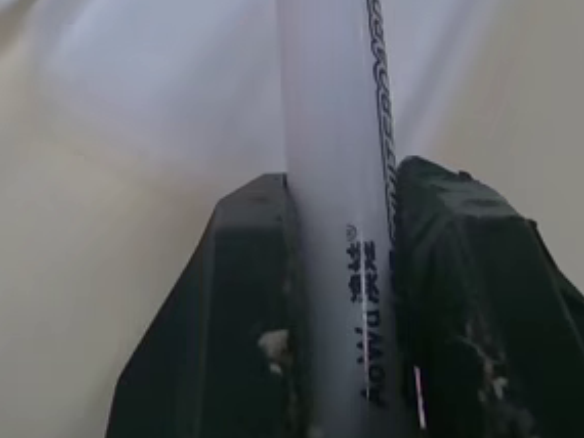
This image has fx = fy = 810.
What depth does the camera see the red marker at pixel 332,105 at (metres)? 0.095 metres.
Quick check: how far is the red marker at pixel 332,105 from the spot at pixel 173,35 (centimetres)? 10.3 centimetres.
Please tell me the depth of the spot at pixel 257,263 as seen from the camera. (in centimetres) 7.6 centimetres.
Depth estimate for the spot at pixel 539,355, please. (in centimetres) 6.5 centimetres.
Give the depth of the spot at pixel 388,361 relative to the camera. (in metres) 0.085 metres.
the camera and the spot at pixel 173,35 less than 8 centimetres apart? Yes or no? No.
